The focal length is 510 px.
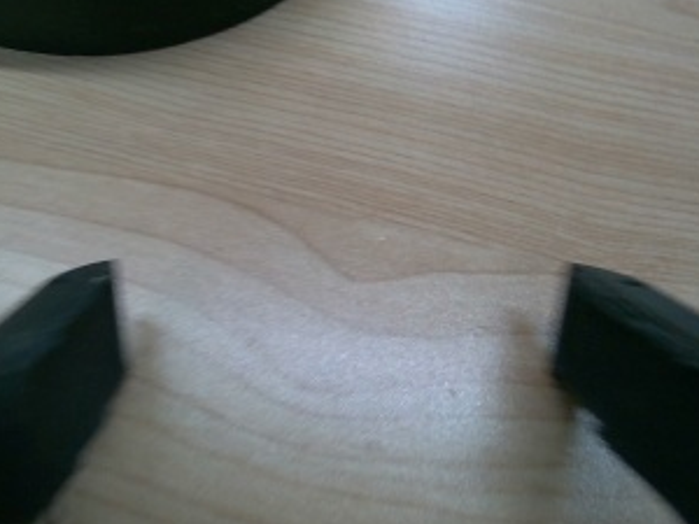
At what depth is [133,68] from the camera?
0.425 feet

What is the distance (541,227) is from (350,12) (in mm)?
80

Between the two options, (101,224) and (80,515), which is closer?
(80,515)

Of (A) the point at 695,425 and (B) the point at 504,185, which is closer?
(A) the point at 695,425

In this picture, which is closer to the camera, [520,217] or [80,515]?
[80,515]

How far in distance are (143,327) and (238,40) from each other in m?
0.084

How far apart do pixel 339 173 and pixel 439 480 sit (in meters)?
0.069

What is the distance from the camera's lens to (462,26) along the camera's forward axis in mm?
146

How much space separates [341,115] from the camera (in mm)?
129

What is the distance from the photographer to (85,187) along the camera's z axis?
11.3 cm

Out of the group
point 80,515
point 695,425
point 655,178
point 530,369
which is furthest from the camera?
point 655,178

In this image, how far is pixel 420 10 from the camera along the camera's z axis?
14.7 cm

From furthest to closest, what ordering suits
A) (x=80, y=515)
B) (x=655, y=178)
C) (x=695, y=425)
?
(x=655, y=178) > (x=80, y=515) > (x=695, y=425)

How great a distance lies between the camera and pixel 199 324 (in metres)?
0.102

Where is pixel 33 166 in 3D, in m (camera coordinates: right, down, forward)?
(-0.076, -0.023, 0.114)

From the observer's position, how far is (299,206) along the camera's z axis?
0.116 m

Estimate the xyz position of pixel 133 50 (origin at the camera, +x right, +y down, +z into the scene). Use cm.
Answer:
(-5.9, -5.8, 13.1)

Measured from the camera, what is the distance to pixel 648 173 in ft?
0.424

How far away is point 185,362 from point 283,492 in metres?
0.031

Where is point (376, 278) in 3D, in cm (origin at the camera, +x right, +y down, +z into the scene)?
(0.5, 0.4, 11.1)

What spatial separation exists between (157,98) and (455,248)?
0.083 metres

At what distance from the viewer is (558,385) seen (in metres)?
0.105

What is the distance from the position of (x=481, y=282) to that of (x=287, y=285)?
0.136 ft
